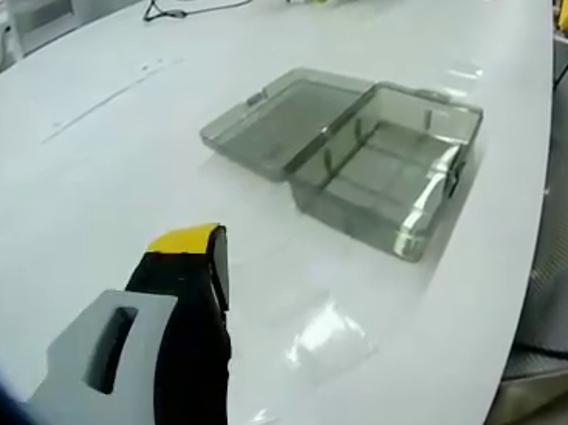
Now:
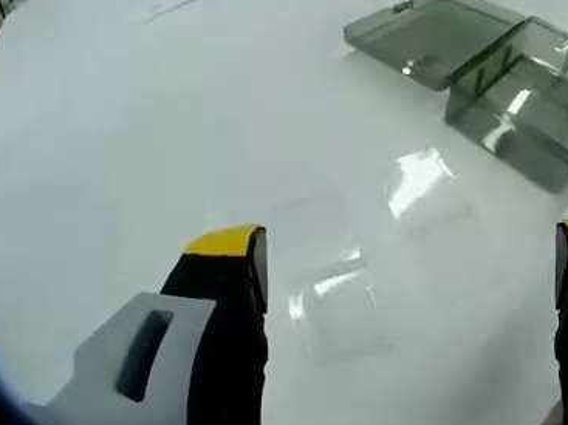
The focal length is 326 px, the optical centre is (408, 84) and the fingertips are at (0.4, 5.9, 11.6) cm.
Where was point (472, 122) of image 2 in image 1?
[325, 206]
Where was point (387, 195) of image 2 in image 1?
[247, 291]
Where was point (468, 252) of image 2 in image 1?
[327, 336]
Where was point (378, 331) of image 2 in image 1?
[257, 412]
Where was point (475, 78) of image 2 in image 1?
[323, 160]
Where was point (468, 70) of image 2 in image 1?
[309, 155]
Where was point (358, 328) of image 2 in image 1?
[240, 409]
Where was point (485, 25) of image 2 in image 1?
[338, 100]
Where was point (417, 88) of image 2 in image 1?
[267, 182]
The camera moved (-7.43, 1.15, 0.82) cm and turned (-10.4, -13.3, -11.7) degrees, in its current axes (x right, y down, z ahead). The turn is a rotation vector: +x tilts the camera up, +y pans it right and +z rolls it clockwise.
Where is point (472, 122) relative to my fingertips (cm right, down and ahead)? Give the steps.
Same point in image 1: (325, 206)
Lens distortion: too large to triangulate
Estimated depth ~ 23.7 cm
Right of the camera ~ 4.8 cm
Down from the camera ~ 2.8 cm
From the fingertips = (right, down, depth) - fingertips = (4.8, 2.8, 23.7) - (0.4, 5.9, 11.6) = (4.4, -3.1, 12.1) cm
Between the fingers? no
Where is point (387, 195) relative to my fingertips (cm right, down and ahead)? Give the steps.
Same point in image 1: (247, 291)
Lens distortion: too large to triangulate
Estimated depth ~ 20.6 cm
Right of the camera ~ -1.3 cm
Down from the camera ~ 7.3 cm
From the fingertips = (right, down, depth) - fingertips = (-1.3, 7.3, 20.6) - (0.4, 5.9, 11.6) = (-1.7, 1.4, 9.0) cm
Between the fingers? no
